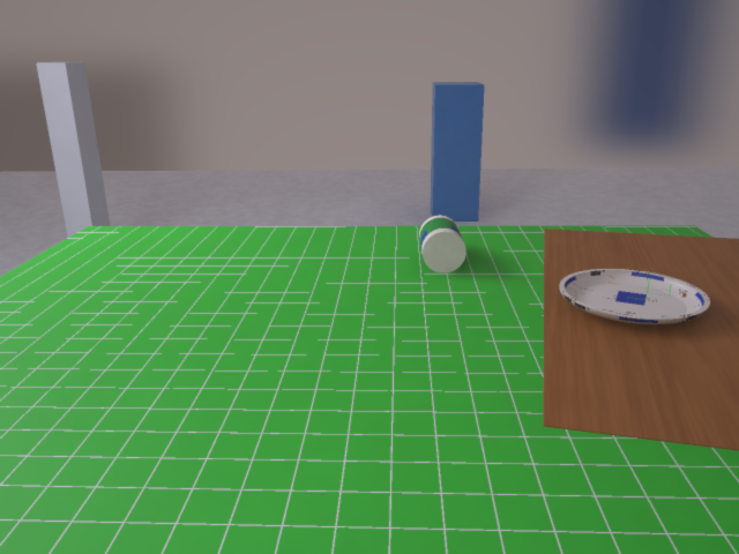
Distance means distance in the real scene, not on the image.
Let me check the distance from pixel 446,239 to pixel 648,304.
Approx. 9.1in.
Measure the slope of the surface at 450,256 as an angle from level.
Approx. 90°.
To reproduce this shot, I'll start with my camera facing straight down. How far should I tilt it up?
Approx. 70°.
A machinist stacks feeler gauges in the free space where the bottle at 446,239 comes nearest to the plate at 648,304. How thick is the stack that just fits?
Approx. 4.7in.
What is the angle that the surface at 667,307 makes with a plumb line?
Approx. 90°.
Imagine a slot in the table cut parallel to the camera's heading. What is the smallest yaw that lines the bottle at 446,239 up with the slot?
Approx. 2°.
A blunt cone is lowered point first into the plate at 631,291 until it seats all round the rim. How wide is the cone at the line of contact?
Approx. 5.3in.
